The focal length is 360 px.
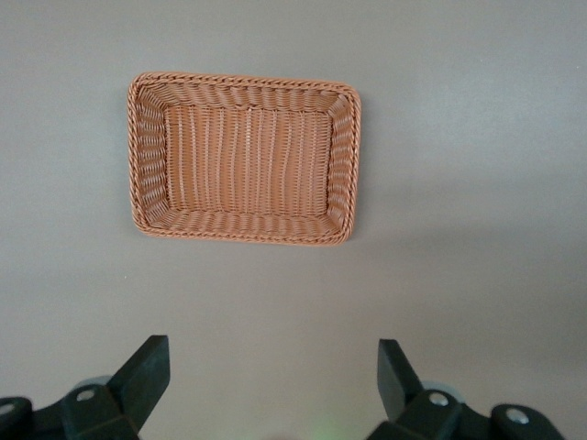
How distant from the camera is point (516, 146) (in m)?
0.594

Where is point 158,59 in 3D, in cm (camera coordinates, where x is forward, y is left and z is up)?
(56.7, 22.2, 26.5)

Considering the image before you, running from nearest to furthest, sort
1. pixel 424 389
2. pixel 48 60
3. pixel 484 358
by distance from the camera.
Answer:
1. pixel 424 389
2. pixel 48 60
3. pixel 484 358

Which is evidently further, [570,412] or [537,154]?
[570,412]

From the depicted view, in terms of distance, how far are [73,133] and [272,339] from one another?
0.494m

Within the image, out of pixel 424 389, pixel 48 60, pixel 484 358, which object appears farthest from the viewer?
pixel 484 358

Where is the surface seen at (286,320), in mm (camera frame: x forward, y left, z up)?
(647, 18, -175)

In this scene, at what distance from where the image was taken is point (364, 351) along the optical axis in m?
0.658

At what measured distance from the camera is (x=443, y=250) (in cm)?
62.5

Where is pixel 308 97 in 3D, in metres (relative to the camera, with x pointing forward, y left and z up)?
(0.545, -0.019, 0.194)

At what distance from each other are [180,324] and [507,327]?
602 millimetres

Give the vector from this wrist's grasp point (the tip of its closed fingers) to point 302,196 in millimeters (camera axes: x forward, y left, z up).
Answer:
(441, -20, 109)

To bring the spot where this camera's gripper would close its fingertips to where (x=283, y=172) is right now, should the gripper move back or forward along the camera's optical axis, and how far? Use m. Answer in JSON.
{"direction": "forward", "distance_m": 0.434}

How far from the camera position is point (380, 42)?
56.4cm

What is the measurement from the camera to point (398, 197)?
608mm

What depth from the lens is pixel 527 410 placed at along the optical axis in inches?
3.74

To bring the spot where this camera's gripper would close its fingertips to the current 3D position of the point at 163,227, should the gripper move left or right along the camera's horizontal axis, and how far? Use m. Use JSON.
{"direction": "left", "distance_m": 0.199}

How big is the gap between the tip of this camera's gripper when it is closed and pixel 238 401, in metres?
0.589

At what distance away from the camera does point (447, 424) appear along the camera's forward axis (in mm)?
94

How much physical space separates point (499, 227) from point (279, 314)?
41.8cm

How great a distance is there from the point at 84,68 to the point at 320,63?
380mm

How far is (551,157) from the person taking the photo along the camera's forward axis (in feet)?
1.959

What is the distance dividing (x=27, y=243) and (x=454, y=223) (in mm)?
749

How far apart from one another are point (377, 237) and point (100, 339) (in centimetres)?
53.9

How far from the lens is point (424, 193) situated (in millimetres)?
607

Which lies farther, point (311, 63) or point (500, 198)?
point (500, 198)

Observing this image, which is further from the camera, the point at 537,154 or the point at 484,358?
the point at 484,358
